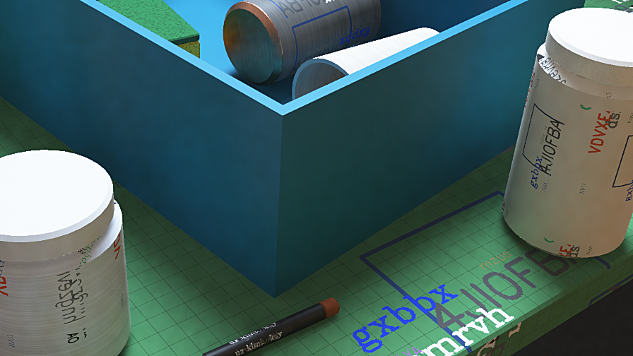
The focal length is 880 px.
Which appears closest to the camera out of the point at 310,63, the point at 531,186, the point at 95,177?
the point at 95,177

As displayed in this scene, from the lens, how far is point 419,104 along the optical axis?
514mm

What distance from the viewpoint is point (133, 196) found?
22.12 inches

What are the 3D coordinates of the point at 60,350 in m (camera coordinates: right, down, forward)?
(-0.120, 0.081, 0.412)

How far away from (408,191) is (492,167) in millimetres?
91

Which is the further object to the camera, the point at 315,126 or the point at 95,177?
the point at 315,126

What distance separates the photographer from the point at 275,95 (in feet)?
2.21

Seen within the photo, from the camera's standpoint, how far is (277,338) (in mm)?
461

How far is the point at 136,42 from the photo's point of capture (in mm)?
490

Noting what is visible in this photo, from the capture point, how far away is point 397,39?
24.30 inches

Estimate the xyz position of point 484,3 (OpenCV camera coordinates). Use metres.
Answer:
(0.129, -0.134, 0.672)

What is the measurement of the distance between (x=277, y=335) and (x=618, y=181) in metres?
0.21

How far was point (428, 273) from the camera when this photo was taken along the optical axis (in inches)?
20.39

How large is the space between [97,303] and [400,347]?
0.529 feet

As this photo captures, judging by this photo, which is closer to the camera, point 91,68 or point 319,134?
point 319,134

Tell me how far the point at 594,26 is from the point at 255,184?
210mm

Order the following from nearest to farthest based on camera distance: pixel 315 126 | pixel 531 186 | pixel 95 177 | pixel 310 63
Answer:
pixel 95 177 → pixel 315 126 → pixel 531 186 → pixel 310 63

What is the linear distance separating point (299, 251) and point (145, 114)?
12.3 cm

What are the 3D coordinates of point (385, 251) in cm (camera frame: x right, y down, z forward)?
(4.2, 4.5, 53.1)

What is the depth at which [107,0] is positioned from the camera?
2.354 feet

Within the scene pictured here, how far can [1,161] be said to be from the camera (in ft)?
1.38

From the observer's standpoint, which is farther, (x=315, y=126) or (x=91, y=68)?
(x=91, y=68)

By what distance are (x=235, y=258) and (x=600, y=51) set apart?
0.23 m
